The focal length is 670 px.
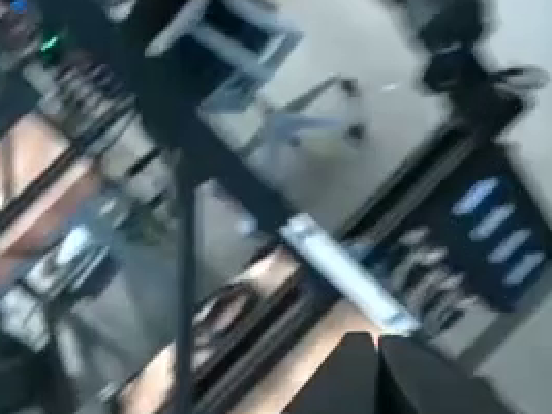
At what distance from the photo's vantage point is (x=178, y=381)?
0.679m

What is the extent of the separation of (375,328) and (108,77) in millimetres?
334

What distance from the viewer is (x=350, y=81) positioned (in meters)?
2.681

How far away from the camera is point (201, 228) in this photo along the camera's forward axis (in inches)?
23.41

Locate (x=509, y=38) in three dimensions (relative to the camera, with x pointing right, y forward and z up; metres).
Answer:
(0.863, 2.473, 0.619)

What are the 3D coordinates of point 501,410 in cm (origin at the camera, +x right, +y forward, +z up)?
(2.6, 7.5, -2.4)

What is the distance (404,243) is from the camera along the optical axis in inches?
26.53

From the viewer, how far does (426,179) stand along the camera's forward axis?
27.33 inches

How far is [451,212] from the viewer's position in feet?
2.246

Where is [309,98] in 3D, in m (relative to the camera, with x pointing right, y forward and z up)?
(0.138, 2.769, 0.437)

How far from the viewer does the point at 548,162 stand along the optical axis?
6.333ft

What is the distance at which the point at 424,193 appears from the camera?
0.685 metres

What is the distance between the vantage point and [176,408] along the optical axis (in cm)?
70.4
